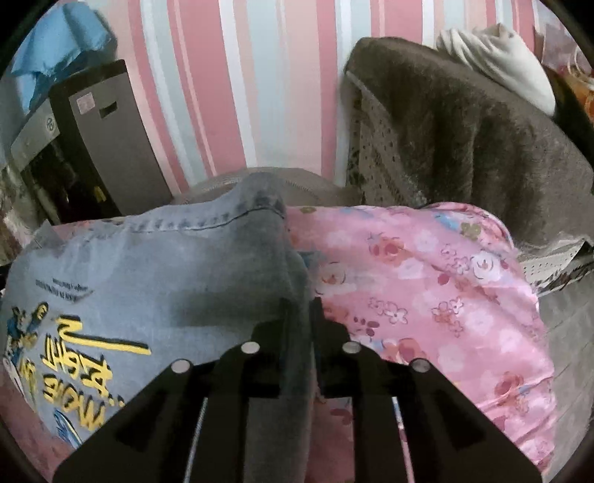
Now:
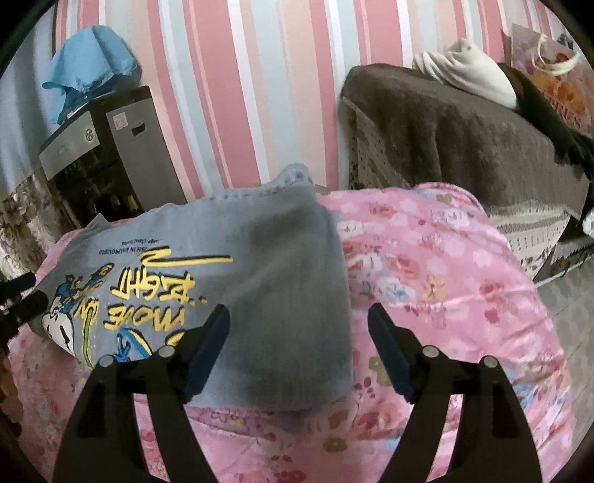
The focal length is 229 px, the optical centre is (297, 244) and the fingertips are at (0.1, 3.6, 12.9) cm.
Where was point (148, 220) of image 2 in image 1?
[74, 253]
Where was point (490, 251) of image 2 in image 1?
[519, 324]
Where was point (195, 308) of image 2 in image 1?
[113, 410]
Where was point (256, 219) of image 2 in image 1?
[185, 280]
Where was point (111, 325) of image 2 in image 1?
[49, 396]
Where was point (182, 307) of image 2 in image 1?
[102, 403]
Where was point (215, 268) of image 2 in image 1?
[131, 361]
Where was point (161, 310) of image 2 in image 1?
[85, 398]
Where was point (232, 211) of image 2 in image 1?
[158, 261]
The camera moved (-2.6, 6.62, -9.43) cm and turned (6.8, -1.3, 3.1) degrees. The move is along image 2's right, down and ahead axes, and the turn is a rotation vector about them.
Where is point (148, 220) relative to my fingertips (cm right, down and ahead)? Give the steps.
Same point in image 1: (74, 253)
Lens distortion: too large to triangulate
Estimated depth ≈ 23.5 cm
Right of the camera ≈ -18.2 cm
Down from the camera ≈ -3.0 cm
From the fingertips = (right, down, depth) − fingertips = (-18.2, -3.0, 23.5) − (0.1, 3.6, 12.9) = (-18.3, -6.6, 10.6) cm
Would the fingertips close on that exact spot? no
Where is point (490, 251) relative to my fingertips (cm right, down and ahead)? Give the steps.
Same point in image 1: (519, 324)
Lens distortion: too large to triangulate
Estimated depth ≈ 20.1 cm
Right of the camera ≈ 23.3 cm
Down from the camera ≈ 0.8 cm
From the fingertips = (right, down, depth) − fingertips = (23.3, 0.8, 20.1) − (0.1, 3.6, 12.9) = (23.2, -2.8, 7.2) cm
Would the fingertips close on that exact spot? no
